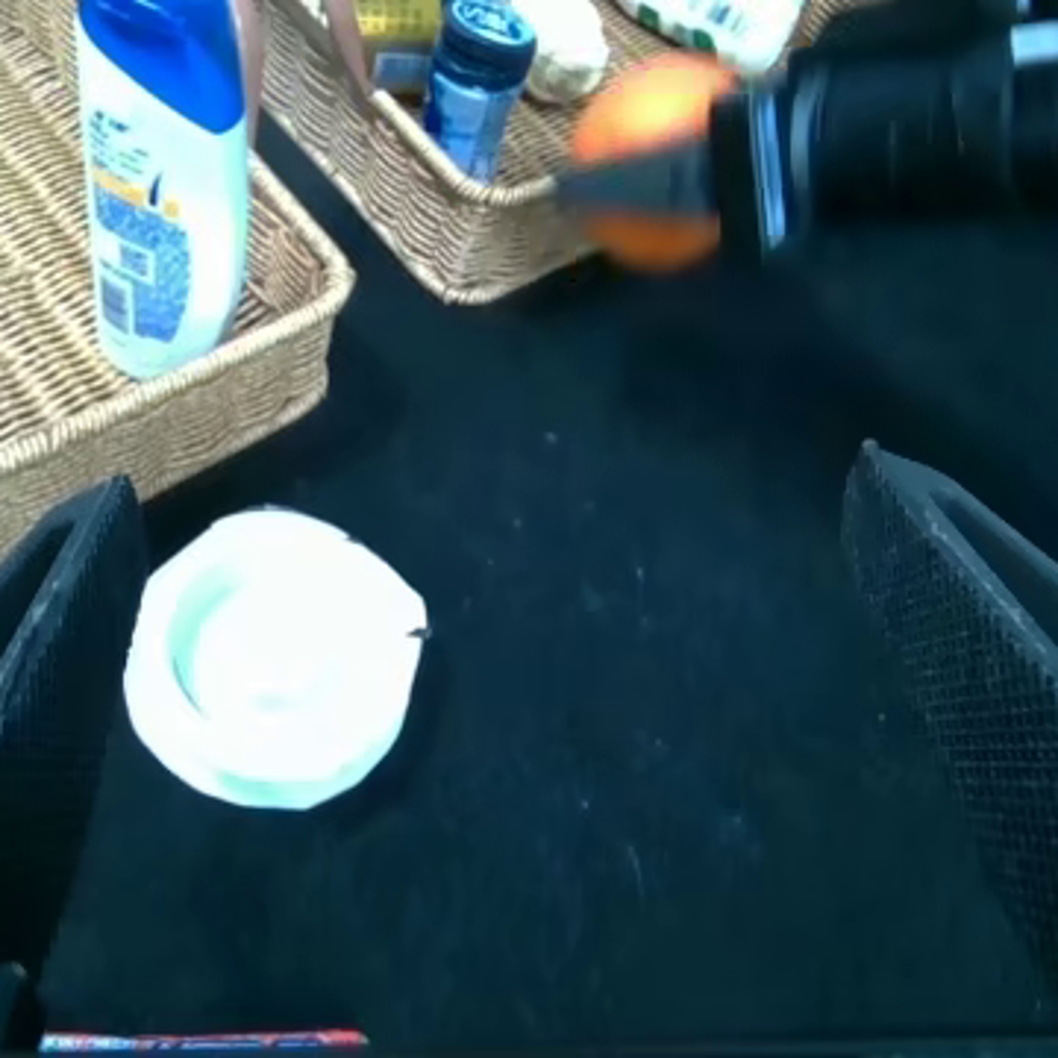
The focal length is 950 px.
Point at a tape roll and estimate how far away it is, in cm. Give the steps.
Pixel: (277, 653)
Edge pixels: (235, 804), (311, 517)
Apparent size = √((311 − 235)² + (804 − 517)²) = 297 px
Actual size ≈ 10.4 cm
Depth = focal length × actual size / apparent size = 950 × 10.4 / 297 = 33.3 cm
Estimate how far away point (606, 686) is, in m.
0.381
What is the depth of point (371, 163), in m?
0.461
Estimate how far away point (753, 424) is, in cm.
47.1
